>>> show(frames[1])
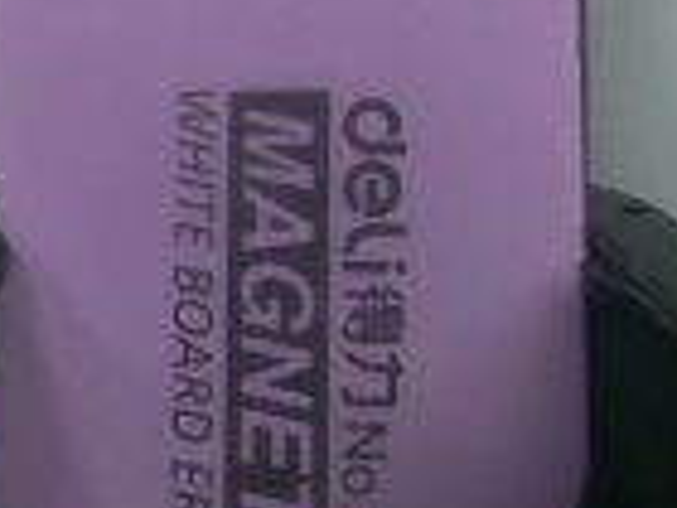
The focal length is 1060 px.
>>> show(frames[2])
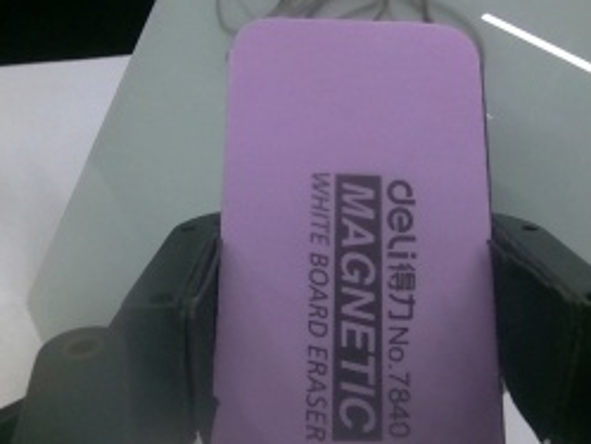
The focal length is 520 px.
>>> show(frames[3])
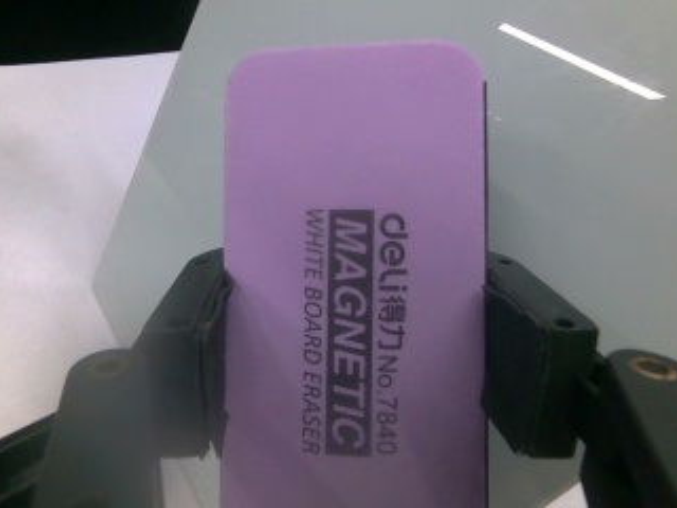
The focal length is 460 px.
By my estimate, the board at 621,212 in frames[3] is 118mm from the camera.
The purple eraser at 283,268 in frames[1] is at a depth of 88mm.
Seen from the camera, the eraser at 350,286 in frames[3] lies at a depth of 87mm.
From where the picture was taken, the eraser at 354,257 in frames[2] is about 88mm away.
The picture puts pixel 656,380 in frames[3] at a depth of 66mm.
